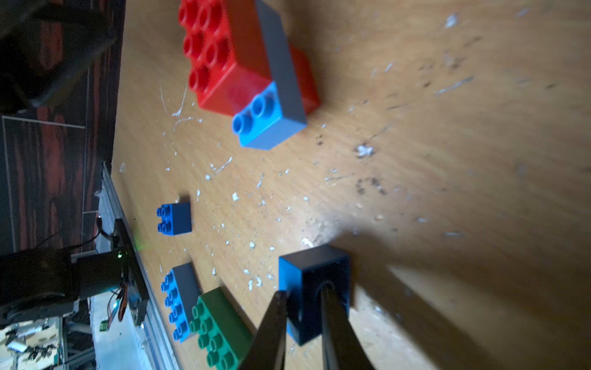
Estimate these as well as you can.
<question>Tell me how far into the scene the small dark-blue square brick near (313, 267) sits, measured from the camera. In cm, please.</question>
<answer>9.2 cm</answer>
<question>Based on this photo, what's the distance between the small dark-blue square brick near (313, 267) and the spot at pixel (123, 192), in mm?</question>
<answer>499 mm</answer>
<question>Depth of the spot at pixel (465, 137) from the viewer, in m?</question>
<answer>0.078 m</answer>
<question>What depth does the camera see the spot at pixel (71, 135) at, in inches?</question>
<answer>18.7 in</answer>
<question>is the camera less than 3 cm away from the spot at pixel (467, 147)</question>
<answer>no</answer>
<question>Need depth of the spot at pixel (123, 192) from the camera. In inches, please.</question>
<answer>16.8 in</answer>
